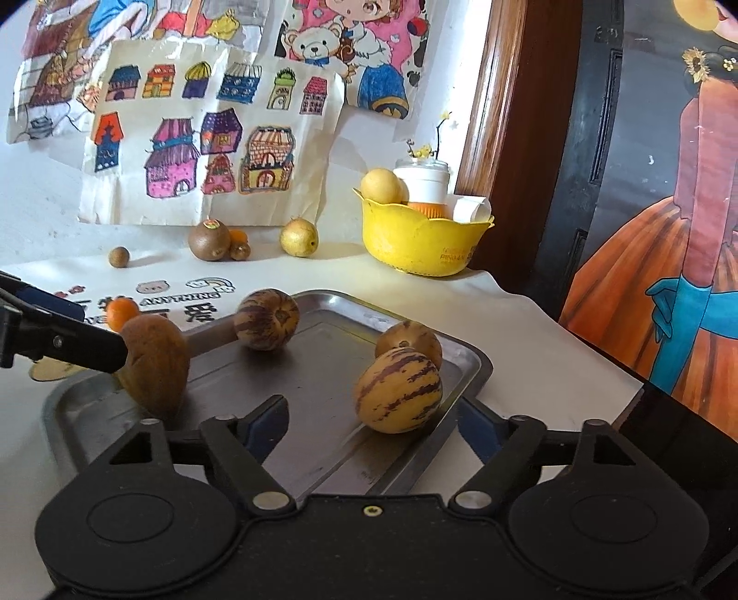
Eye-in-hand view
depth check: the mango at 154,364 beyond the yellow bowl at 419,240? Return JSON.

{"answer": false}

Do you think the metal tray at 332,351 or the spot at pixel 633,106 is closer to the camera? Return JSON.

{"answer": "metal tray at 332,351"}

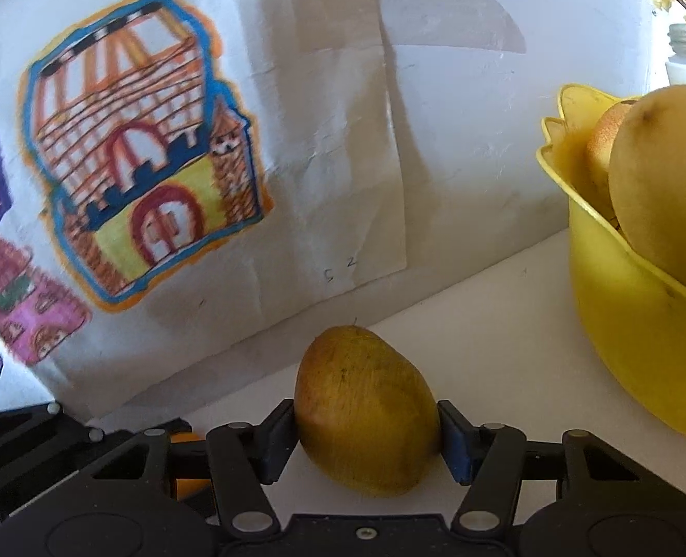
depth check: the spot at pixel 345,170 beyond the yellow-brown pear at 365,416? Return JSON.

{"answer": true}

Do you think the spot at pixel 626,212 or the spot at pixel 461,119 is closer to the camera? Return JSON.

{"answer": "spot at pixel 626,212"}

